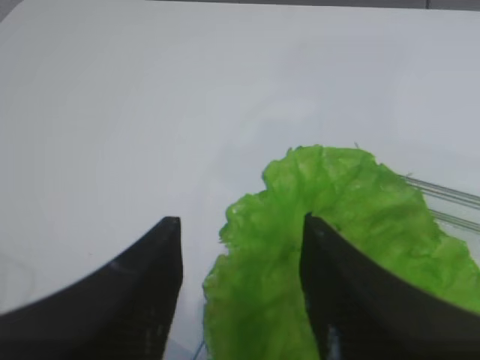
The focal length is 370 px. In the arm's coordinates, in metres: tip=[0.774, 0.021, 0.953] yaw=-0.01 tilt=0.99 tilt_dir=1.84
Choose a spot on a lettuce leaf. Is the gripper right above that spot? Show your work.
Lettuce leaf: at (256, 320)
Spot straight below the gripper: (248, 250)
Gap right in the image ≈ -0.004 m
Gap up in the image ≈ -0.020 m
Image right, in the arm's axes = (cos(yaw), sin(yaw)) = (cos(-0.01), sin(-0.01)) = (1.000, -0.010)
Image up, in the arm's axes = (-sin(yaw), cos(yaw)) = (0.010, 1.000)
Move = gap right * image right + gap up * image up = -0.004 * (1.000, -0.010) + (-0.020) * (0.010, 1.000) = (-0.004, -0.020) m
New position = tip + move = (0.774, 0.021) + (-0.004, -0.020) = (0.770, 0.001) m
Distance to move = sqrt((-0.004)^2 + (-0.020)^2) = 0.02040 m
Lined up (within 0.02 m)? 0.02040 >= 0.02, so no
